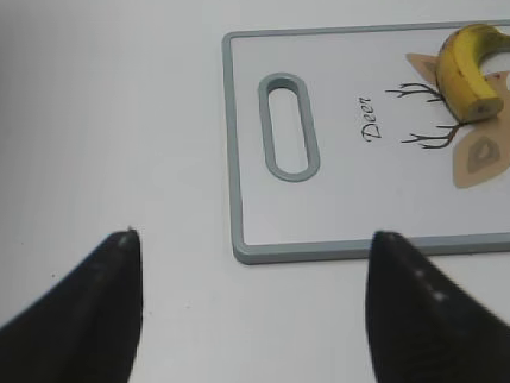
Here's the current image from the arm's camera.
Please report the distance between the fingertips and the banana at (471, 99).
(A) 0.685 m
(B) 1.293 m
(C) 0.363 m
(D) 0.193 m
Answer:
(C) 0.363 m
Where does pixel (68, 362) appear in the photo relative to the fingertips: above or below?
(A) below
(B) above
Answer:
(A) below
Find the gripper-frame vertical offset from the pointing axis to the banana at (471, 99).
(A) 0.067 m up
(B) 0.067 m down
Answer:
(B) 0.067 m down
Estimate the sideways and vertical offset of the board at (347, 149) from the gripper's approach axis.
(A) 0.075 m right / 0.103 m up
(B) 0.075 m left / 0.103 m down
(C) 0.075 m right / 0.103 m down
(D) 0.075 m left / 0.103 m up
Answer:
(C) 0.075 m right / 0.103 m down
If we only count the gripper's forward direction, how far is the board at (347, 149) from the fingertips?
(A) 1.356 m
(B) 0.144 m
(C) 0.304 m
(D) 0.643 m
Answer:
(C) 0.304 m
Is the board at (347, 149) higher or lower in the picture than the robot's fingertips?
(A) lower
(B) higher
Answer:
(B) higher
